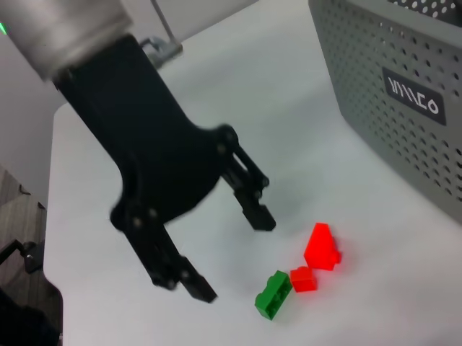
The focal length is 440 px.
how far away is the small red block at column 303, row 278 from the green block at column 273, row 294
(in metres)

I get 0.023 metres.

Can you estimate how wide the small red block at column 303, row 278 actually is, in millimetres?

Probably around 17 millimetres.

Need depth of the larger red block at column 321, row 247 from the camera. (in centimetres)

Looks like 31.2 centimetres.

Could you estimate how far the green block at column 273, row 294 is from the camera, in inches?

I'd say 11.8 inches.

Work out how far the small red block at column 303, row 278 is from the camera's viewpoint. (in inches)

11.9 inches from the camera.

